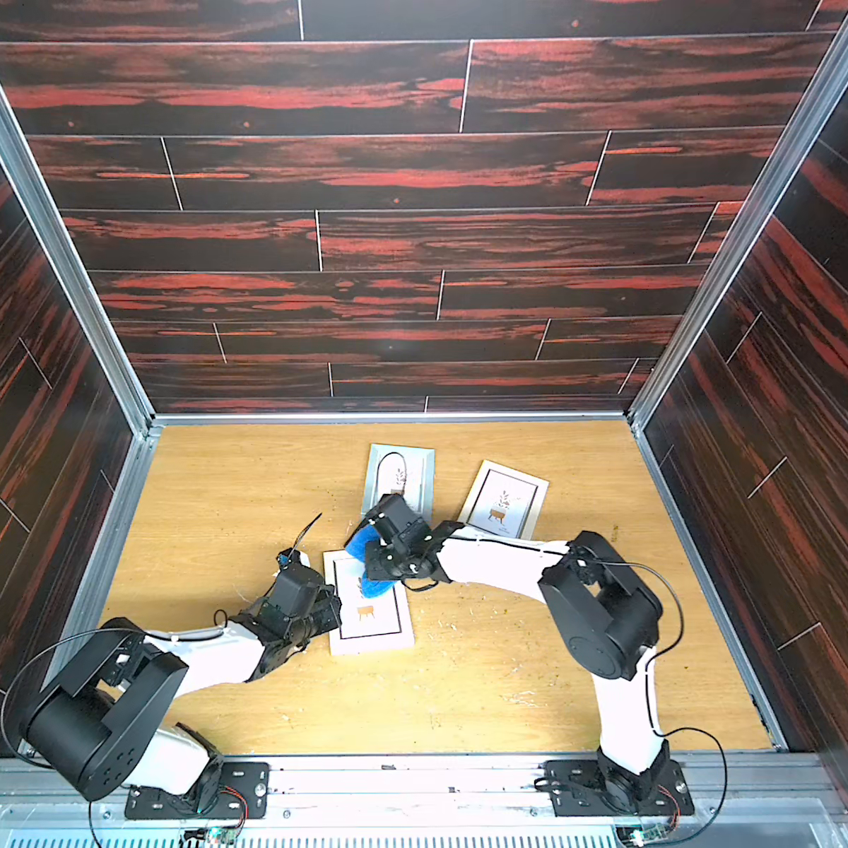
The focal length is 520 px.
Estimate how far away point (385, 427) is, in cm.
121.8
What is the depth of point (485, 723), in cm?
81.4
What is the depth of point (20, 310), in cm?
83.5
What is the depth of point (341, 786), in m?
0.766
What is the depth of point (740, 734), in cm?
80.8
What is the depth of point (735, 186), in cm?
85.9
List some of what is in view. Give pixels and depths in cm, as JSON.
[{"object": "aluminium front rail", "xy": [343, 801], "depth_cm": 75.1}]
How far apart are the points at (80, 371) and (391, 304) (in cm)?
62.1
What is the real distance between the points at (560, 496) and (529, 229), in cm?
52.5
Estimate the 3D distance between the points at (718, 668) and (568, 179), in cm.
84.5
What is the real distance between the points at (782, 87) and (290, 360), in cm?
91.3
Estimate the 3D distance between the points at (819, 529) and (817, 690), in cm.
24.1
